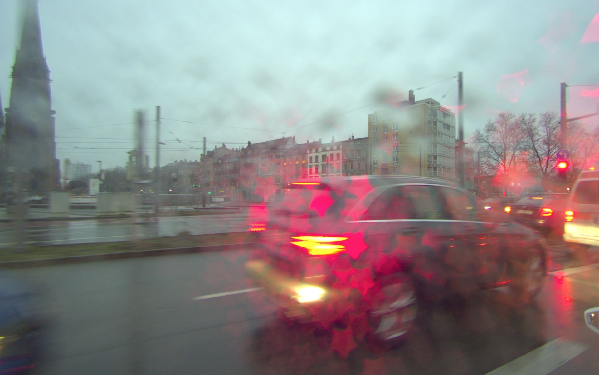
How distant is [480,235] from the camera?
376 centimetres

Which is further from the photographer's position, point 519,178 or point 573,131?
point 519,178

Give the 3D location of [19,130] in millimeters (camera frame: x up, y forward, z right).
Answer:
(1212, 6551, -6018)

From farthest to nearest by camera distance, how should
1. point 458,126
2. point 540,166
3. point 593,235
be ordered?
point 540,166 > point 458,126 > point 593,235

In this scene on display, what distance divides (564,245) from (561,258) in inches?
13.9

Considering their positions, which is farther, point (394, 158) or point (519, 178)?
point (394, 158)

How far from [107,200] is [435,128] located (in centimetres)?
7413

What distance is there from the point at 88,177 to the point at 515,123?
5688 cm

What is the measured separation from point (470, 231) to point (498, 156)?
1742cm

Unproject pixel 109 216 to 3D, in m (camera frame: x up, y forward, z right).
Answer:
(-1.49, 17.90, -11.24)

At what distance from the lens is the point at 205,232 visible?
398 inches

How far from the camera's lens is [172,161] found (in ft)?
102

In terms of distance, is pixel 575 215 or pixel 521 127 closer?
pixel 575 215

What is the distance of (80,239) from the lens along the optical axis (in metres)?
8.29

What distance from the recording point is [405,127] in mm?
76185

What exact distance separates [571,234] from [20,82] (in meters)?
13.3

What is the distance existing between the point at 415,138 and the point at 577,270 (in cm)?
7114

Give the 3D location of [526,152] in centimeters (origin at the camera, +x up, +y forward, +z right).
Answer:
(203, 1739, 1271)

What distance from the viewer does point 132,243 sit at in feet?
23.9

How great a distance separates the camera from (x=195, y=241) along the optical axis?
25.9 ft

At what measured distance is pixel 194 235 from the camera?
9102mm

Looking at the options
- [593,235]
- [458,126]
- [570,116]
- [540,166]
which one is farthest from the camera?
[540,166]

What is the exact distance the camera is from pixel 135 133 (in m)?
7.80
